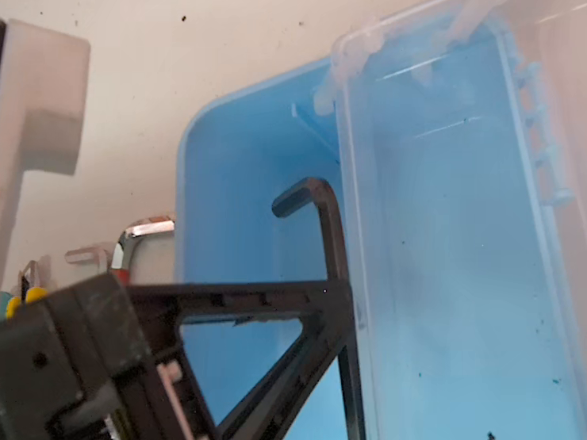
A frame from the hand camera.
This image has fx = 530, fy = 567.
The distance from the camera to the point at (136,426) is 122 millimeters.
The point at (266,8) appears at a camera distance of 368 millimeters.
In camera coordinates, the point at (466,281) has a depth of 241 millimeters.
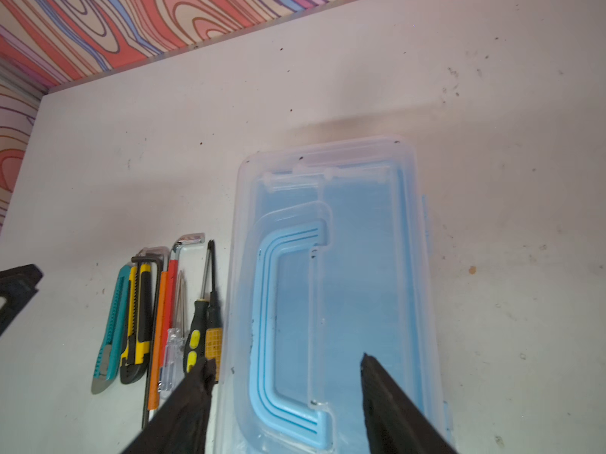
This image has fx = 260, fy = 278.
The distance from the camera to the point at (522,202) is 276 millimeters.
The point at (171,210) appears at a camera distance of 375 millimeters.
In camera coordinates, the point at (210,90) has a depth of 420 millimeters.
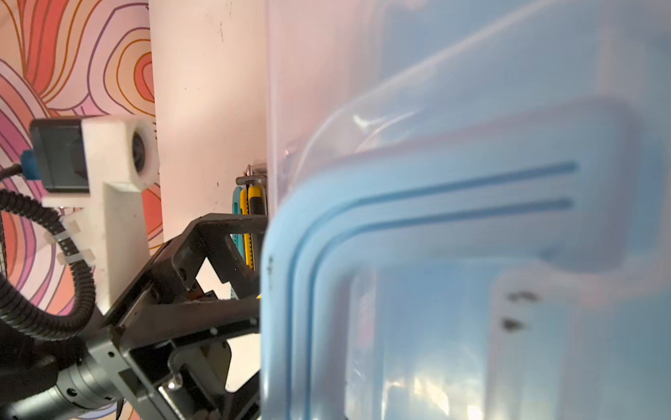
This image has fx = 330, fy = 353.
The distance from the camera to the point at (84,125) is 124 millimeters.
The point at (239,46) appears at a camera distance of 352 millimeters.
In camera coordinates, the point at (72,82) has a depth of 552 millimeters.
